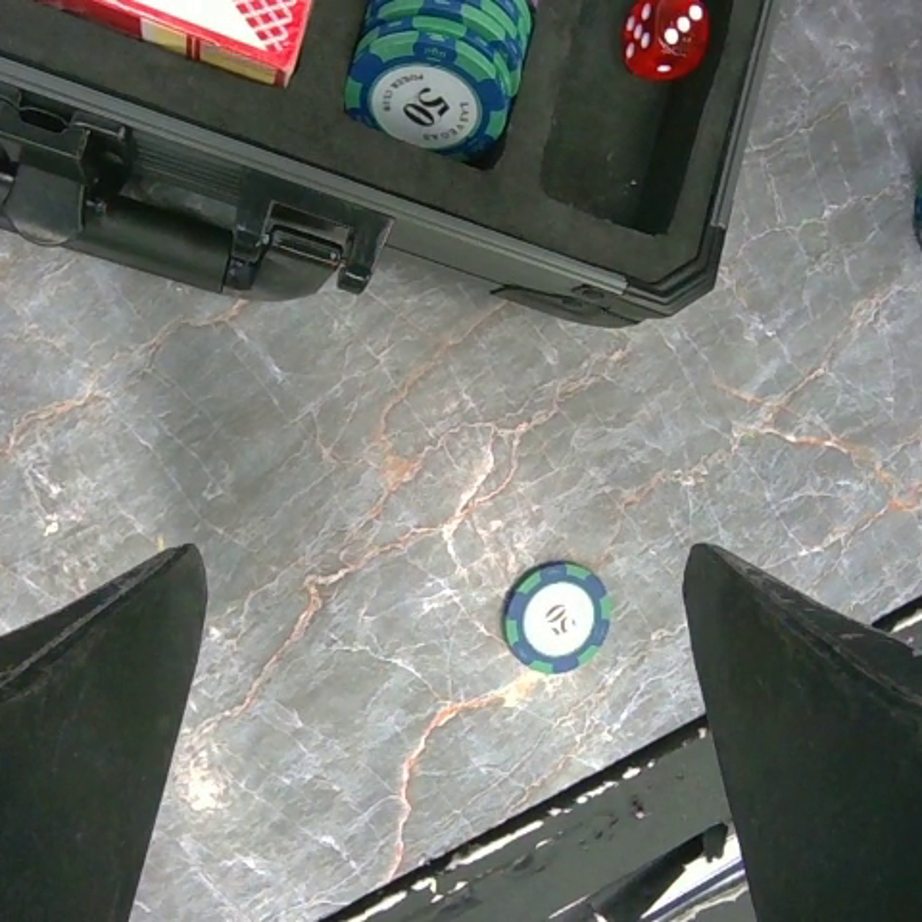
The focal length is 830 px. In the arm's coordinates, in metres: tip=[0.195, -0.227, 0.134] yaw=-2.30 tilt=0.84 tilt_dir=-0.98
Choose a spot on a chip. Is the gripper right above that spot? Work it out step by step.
Chip: pixel (558, 609)
Spot straight below the gripper: (343, 493)
Error right in the image ≈ 0.074 m
Error up in the image ≈ -0.044 m
Image right, in the arm's axes = (cos(yaw), sin(yaw)) = (cos(-2.30), sin(-2.30)) = (-0.666, -0.746)
Image up, in the arm's axes = (-sin(yaw), cos(yaw)) = (0.746, -0.666)
Move = error right · image right + error up · image up = 0.074 · (-0.666, -0.746) + (-0.044) · (0.746, -0.666) = (-0.082, -0.026) m
New position = tip + move = (0.195, -0.227) + (-0.082, -0.026) = (0.113, -0.253) m
Distance to move = √((-0.082)² + (-0.026)²) = 0.086 m
Lined up (within 0.02 m)? 0.086 ≥ 0.02, so no
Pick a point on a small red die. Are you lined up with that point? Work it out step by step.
Small red die: pixel (665, 62)
Spot straight below the gripper: (343, 493)
Error right in the image ≈ 0.084 m
Error up in the image ≈ 0.123 m
Image right, in the arm's axes = (cos(yaw), sin(yaw)) = (cos(-2.30), sin(-2.30)) = (-0.666, -0.746)
Image up, in the arm's axes = (-sin(yaw), cos(yaw)) = (0.746, -0.666)
Move = error right · image right + error up · image up = 0.084 · (-0.666, -0.746) + 0.123 · (0.746, -0.666) = (0.036, -0.145) m
New position = tip + move = (0.195, -0.227) + (0.036, -0.145) = (0.231, -0.372) m
Distance to move = √(0.036² + (-0.145)²) = 0.149 m
Lined up (within 0.02 m)? 0.149 ≥ 0.02, so no
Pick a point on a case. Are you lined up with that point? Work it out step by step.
Case: pixel (31, 123)
Spot straight below the gripper: (343, 493)
Error right in the image ≈ -0.076 m
Error up in the image ≈ 0.089 m
Image right, in the arm's axes = (cos(yaw), sin(yaw)) = (cos(-2.30), sin(-2.30)) = (-0.666, -0.746)
Image up, in the arm's axes = (-sin(yaw), cos(yaw)) = (0.746, -0.666)
Move = error right · image right + error up · image up = -0.076 · (-0.666, -0.746) + 0.089 · (0.746, -0.666) = (0.117, -0.003) m
New position = tip + move = (0.195, -0.227) + (0.117, -0.003) = (0.312, -0.230) m
Distance to move = √(0.117² + (-0.003)²) = 0.117 m
Lined up (within 0.02 m)? 0.117 ≥ 0.02, so no
